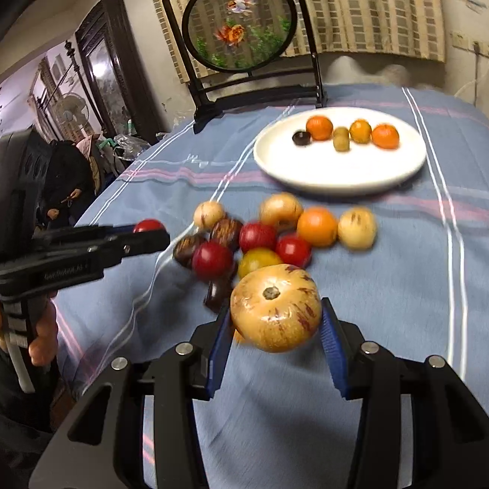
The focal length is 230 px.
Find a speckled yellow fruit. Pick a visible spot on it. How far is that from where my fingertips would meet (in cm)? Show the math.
Where the fingertips would meet: at (280, 309), depth ≈ 12.9 cm
Speckled yellow fruit: at (276, 307), depth ≈ 10.0 cm
Ahead = object depth - fingertip depth = 10.0 - 12.9 = -2.9 cm
Right of the fingertips ≈ -0.2 cm
Down from the fingertips ≈ -0.9 cm
Straight-line distance = √(ahead² + right² + down²) = √((-2.9)² + (-0.2)² + (-0.9)²) = 3.0 cm
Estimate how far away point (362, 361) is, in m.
0.070
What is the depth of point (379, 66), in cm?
76.5
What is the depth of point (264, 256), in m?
0.193
